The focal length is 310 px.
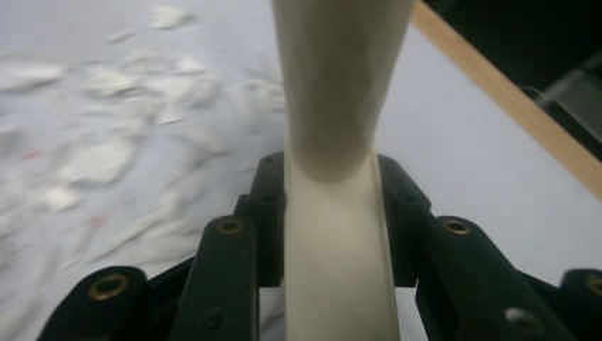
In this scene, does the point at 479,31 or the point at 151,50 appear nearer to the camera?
the point at 151,50

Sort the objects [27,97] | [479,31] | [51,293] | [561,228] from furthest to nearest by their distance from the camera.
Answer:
[479,31]
[561,228]
[27,97]
[51,293]

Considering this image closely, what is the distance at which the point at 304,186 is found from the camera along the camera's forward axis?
9.2cm

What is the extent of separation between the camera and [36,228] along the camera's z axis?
119 millimetres

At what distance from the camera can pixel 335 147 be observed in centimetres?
8.6

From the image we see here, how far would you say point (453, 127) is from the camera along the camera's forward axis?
0.768 ft

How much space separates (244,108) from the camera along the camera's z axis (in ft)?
0.599

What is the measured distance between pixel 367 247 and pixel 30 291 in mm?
119

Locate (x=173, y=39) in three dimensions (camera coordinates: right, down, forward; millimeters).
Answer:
(-81, -84, 196)

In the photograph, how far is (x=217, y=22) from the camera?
0.217 meters

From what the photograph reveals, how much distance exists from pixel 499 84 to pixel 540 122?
0.054m

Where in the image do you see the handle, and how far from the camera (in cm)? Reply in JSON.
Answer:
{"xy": [334, 213], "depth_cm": 8.6}

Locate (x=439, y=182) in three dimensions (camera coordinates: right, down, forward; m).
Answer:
(0.090, 0.008, 0.198)

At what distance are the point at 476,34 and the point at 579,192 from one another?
1512 millimetres

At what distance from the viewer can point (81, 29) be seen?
0.178 meters

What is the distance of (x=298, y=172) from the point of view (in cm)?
9.5

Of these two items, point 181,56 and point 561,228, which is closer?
point 181,56

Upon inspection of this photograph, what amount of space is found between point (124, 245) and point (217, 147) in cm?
6.4
